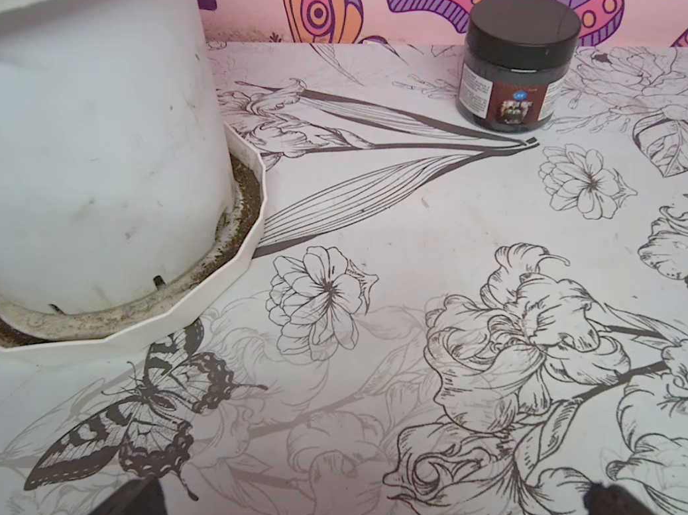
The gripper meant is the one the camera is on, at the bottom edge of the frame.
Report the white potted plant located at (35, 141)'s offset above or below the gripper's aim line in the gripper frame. In gripper coordinates, the vertical correction needed to align with the white potted plant located at (35, 141) is 53mm up.
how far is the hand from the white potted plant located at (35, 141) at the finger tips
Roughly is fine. The white potted plant located at (35, 141) is 151mm away.
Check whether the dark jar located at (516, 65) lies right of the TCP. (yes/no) yes
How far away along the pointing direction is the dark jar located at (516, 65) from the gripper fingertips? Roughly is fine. The dark jar located at (516, 65) is 231mm ahead.
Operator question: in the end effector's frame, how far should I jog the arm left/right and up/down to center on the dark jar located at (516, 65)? Aligning the claw with the dark jar located at (516, 65) in the gripper's frame takes 85mm right and 63mm up.
